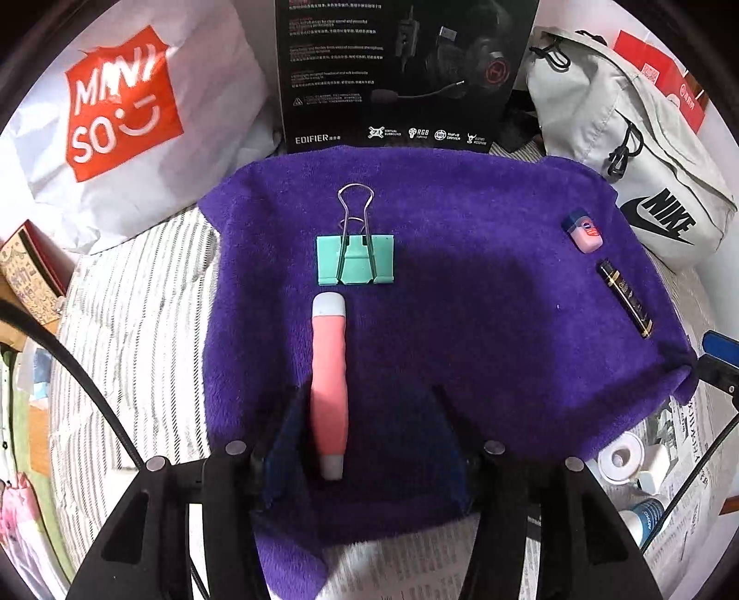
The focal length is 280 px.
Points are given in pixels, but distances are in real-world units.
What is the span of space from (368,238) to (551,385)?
13.3cm

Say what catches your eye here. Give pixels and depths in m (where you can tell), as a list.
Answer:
- dark lighter (625, 297)
- white Miniso bag (124, 115)
- pink tube (329, 383): 0.121 m
- black headset box (396, 74)
- green binder clip (354, 258): 0.148 m
- small pink jar (584, 233): 0.174 m

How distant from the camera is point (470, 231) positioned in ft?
0.594

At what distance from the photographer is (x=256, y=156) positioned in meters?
0.198

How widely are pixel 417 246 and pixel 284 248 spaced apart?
0.081 metres

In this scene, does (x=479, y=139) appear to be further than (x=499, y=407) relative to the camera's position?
Yes

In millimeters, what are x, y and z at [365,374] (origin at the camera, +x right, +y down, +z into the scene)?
(0, 26, 135)

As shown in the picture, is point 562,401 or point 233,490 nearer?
point 233,490

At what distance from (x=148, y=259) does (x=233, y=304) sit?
123 mm

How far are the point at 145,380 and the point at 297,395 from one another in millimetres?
104

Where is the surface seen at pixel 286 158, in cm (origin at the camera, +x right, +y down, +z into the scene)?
(-5.1, -10.6, 15.9)

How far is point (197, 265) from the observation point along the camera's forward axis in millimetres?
165

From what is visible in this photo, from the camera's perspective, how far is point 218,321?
0.359ft

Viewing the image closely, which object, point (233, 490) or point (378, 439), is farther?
point (378, 439)

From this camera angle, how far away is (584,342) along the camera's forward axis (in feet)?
0.487

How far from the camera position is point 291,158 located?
0.159m

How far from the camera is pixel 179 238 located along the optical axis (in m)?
0.174

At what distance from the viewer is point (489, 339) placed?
0.477ft
